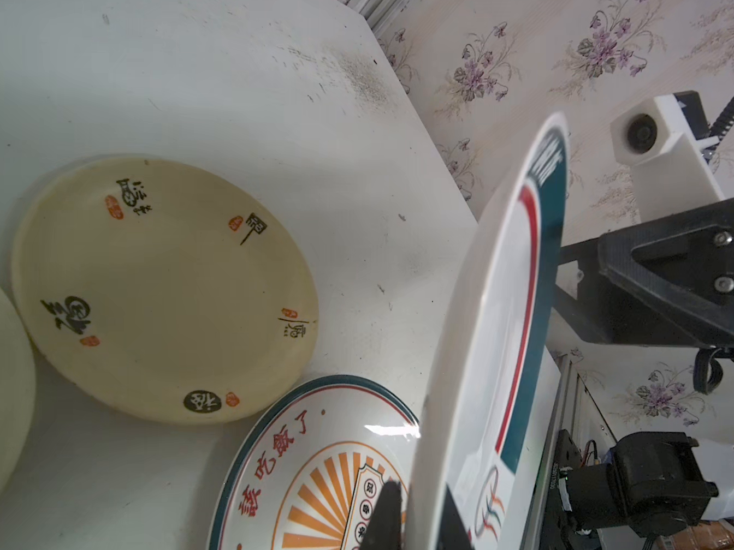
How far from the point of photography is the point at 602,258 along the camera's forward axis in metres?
0.153

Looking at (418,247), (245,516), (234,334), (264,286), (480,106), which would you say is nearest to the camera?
(245,516)

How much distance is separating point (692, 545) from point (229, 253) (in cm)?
87.4

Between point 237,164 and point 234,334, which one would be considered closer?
point 234,334

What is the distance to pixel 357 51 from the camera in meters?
0.593

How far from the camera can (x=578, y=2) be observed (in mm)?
567

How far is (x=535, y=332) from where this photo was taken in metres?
0.175

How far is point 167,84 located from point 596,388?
0.790m

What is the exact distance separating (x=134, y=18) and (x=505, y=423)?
365mm

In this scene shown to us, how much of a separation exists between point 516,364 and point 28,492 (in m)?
0.201

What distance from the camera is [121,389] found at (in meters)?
0.180

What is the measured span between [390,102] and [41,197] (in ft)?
1.639

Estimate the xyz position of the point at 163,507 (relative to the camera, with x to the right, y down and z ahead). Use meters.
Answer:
(-0.091, 0.099, 0.178)

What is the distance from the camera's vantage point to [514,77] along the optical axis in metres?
0.642

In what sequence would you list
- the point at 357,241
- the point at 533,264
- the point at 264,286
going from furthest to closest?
1. the point at 357,241
2. the point at 264,286
3. the point at 533,264

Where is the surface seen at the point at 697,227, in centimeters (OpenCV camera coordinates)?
(15.8, -2.1, 15.6)

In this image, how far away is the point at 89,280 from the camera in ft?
0.657

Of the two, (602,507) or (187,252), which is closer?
(187,252)

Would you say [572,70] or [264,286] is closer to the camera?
[264,286]

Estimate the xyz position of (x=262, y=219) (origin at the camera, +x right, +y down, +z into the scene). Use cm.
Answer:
(-7.3, -3.7, 28.0)

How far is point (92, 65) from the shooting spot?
262mm

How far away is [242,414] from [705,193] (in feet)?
0.899

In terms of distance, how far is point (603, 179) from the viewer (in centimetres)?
60.0
